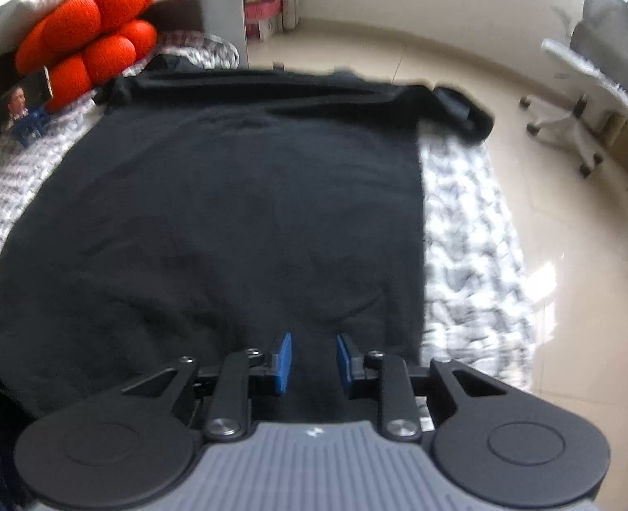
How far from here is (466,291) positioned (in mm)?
214

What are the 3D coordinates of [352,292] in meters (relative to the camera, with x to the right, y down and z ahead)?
(0.027, 0.026, 0.212)

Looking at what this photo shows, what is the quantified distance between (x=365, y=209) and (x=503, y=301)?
0.458ft

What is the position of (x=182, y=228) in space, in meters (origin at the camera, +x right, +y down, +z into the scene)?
(-0.111, -0.024, 0.241)

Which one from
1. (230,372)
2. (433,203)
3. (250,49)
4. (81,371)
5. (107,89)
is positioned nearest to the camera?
(230,372)

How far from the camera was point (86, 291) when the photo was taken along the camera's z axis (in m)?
0.205

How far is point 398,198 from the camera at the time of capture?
0.262 metres

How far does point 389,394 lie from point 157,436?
0.059 m

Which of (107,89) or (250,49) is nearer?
(107,89)

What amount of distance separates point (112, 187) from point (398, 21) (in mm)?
2146

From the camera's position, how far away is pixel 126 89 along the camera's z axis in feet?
1.170

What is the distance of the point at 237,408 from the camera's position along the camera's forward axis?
6.7 centimetres

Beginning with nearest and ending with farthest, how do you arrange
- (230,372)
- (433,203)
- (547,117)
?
(230,372), (433,203), (547,117)

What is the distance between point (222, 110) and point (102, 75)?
0.392m

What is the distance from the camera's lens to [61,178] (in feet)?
0.934

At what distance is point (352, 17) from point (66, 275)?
2265 millimetres

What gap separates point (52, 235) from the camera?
238 millimetres

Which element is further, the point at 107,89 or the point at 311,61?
the point at 311,61

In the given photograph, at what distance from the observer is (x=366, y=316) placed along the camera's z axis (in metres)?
0.202

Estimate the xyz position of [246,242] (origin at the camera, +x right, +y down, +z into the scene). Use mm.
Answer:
(-52, -10, 233)

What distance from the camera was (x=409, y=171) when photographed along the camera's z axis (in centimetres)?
28.1

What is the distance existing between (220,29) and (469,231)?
30.46 inches

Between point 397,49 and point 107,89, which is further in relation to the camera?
point 397,49
